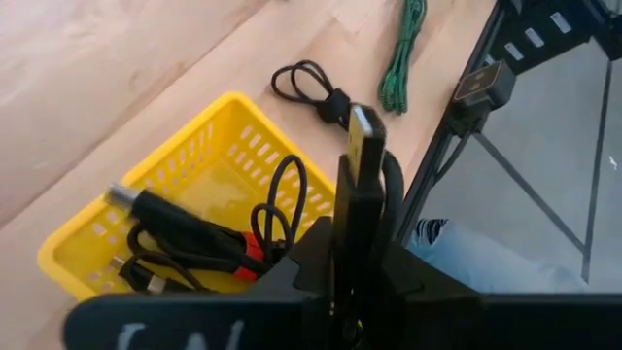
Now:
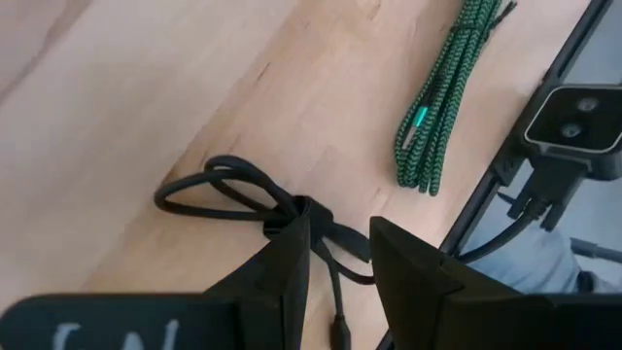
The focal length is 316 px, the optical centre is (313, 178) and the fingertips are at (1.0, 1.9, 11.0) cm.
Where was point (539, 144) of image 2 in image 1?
[463, 98]
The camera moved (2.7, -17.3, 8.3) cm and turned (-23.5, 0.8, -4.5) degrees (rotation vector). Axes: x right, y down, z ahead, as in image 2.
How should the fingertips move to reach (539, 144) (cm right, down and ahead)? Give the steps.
In image 1: (463, 98)
Lens distortion: small
Without the rotation = (463, 98) rotated by (23.5, -0.8, 4.5) degrees = (502, -49)
Shift in y = -49 - 144 = -193 px
Pixels from centre = -49 - 178 = -227 px
Depth = (focal length × move down - pixels from centre × move ahead) / shift = (316 × (-17.3) - (-227) × 8.3) / (-193) = (-5466.8 - (-1884.1)) / (-193) = -3582.7 / (-193) = 18.6 cm
Right of the camera ≈ 13.5 cm
Down from the camera ≈ -2.0 cm
From the fingertips = (right, down, depth) - fingertips = (13.5, -2.0, 18.6) - (1.0, 1.9, 11.0) = (12.5, -3.9, 7.6) cm
Would the fingertips close on that exact spot? no
